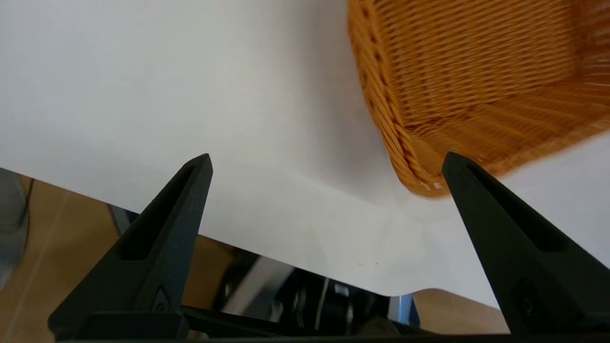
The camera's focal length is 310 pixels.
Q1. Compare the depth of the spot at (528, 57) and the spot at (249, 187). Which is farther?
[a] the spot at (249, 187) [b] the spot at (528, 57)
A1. [b] the spot at (528, 57)

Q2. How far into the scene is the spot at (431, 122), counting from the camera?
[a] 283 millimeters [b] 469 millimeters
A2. [a] 283 millimeters

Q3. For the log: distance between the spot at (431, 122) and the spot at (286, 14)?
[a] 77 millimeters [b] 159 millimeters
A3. [b] 159 millimeters

